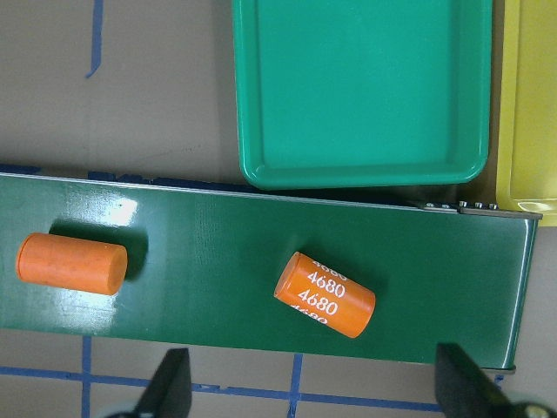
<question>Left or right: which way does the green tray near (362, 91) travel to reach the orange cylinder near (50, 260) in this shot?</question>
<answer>Left.</answer>
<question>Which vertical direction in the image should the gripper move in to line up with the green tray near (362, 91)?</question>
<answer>Up.</answer>
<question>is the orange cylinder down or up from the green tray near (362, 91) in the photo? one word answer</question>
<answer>Down.</answer>
